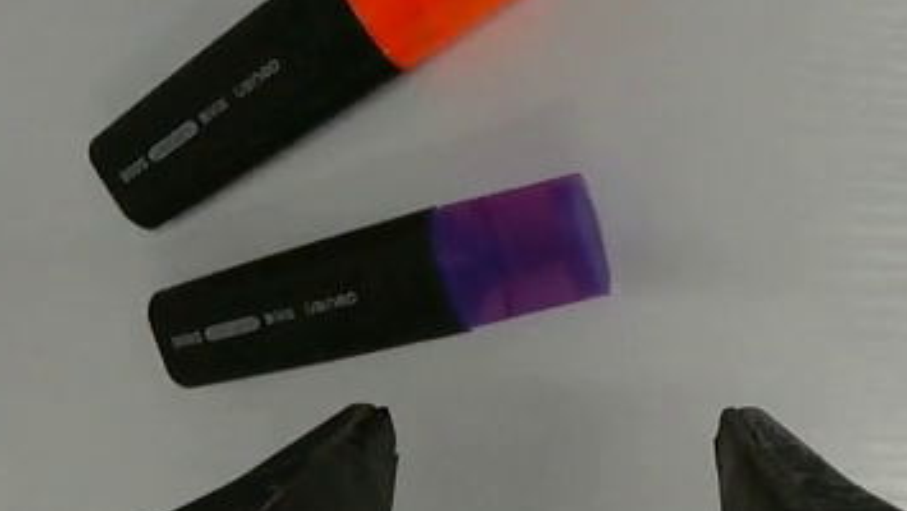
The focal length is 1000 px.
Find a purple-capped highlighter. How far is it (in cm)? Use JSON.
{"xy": [453, 269], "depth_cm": 20.3}
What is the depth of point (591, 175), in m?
0.21
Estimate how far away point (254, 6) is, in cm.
21.4
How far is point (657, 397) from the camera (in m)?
0.22
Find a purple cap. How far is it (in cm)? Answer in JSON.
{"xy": [514, 251], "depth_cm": 20.0}
